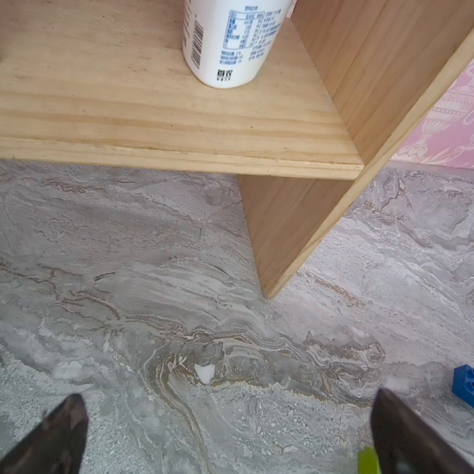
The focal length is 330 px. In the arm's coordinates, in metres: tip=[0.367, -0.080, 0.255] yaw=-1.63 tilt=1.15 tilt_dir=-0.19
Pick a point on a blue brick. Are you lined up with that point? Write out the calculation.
Blue brick: pixel (471, 385)
Spot straight below the gripper: (153, 465)
Error right in the picture ≈ 0.350 m
Error up in the picture ≈ 0.074 m
Picture right, in the arm's axes = (cos(yaw), sin(yaw)) = (cos(-1.63), sin(-1.63)) = (-0.059, -0.998)
Picture up, in the arm's axes = (-sin(yaw), cos(yaw)) = (0.998, -0.059)
Move = error right · picture right + error up · picture up = 0.350 · (-0.059, -0.998) + 0.074 · (0.998, -0.059) = (0.053, -0.354) m
Target = tip + move = (0.367, -0.080) + (0.053, -0.354) = (0.420, -0.434) m
Length of the move = √(0.053² + (-0.354)²) = 0.358 m
Lined up (within 0.02 m)? 0.358 ≥ 0.02, so no
